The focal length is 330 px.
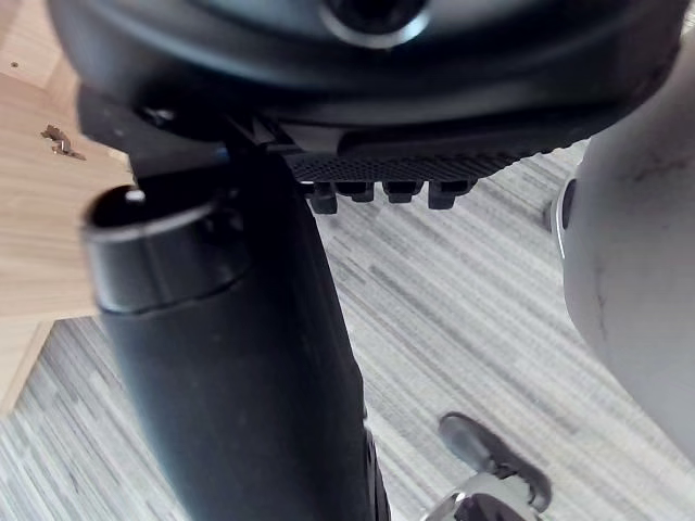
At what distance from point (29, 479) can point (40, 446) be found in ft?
0.49

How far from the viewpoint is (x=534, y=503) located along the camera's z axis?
49.6cm

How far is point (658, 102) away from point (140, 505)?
113.6cm

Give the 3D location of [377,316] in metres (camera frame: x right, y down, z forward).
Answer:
(0.047, 0.092, 0.599)

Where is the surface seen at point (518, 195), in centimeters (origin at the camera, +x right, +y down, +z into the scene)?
(26.1, -11.0, 51.4)

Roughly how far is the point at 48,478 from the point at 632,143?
4.784ft

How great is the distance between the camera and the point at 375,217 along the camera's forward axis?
0.60 meters

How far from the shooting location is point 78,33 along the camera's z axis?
0.120ft

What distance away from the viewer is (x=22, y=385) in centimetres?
97.3

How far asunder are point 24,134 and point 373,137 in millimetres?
832

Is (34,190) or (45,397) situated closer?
(34,190)

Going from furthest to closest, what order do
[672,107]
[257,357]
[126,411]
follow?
[126,411], [672,107], [257,357]

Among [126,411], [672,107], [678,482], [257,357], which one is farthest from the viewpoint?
[126,411]

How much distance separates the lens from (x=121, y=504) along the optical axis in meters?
0.83

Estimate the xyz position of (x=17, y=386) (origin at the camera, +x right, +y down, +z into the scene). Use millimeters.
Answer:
(-999, 363, 969)

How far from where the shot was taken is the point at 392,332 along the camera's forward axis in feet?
1.93

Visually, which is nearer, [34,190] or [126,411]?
[34,190]

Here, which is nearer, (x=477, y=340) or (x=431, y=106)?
(x=431, y=106)

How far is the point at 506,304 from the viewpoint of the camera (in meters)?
0.52

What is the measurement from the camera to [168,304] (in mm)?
42

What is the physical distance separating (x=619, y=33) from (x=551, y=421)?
0.60 m

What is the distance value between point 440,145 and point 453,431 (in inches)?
23.18

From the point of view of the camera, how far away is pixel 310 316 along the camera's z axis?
0.171ft
